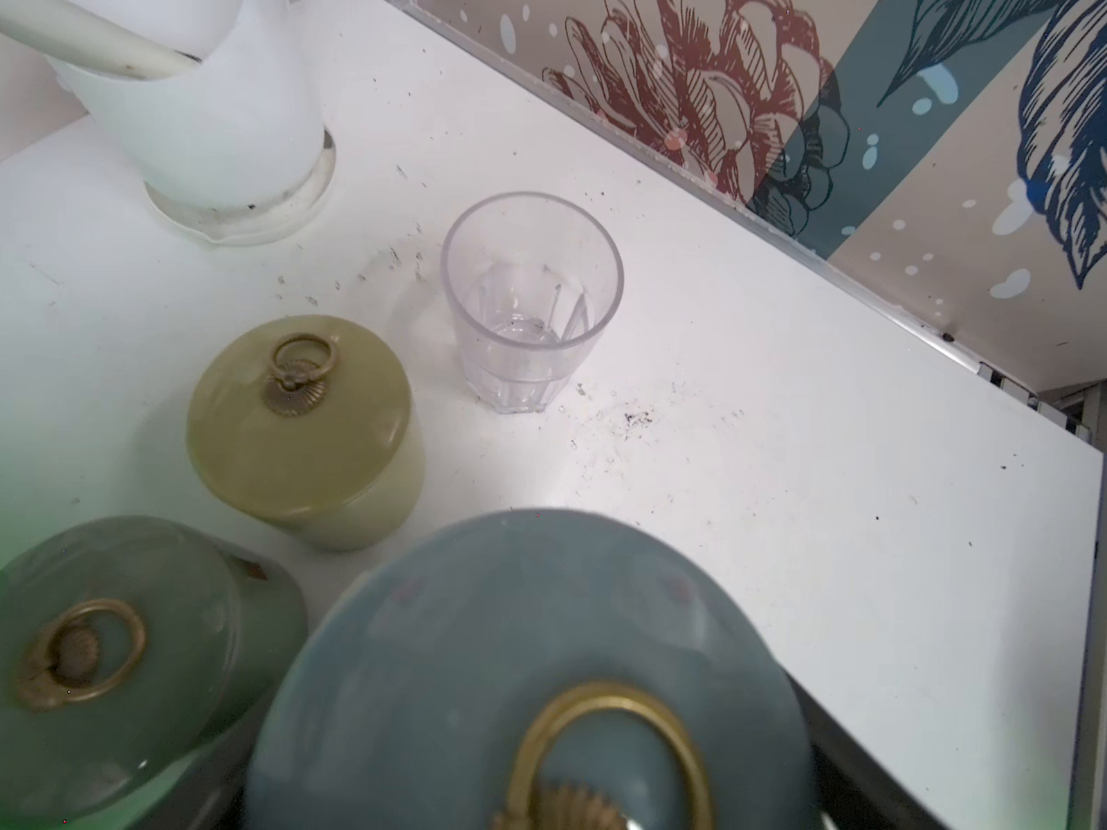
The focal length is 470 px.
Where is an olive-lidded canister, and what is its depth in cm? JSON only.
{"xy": [303, 436], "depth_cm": 16.4}
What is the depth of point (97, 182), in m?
0.306
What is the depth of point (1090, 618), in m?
0.278
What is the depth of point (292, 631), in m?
0.197
